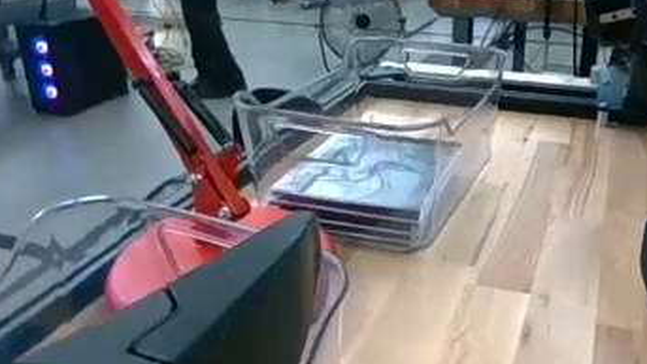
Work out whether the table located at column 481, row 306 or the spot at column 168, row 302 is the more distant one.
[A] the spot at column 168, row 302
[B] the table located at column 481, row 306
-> B
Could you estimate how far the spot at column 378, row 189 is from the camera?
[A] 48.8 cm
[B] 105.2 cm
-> A
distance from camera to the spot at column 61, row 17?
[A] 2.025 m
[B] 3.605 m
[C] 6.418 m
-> B
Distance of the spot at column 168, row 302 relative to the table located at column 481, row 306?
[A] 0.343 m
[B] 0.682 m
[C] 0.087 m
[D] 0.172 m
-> A
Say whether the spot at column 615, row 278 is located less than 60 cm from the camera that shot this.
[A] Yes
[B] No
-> A
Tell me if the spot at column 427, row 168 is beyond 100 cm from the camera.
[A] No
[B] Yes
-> A
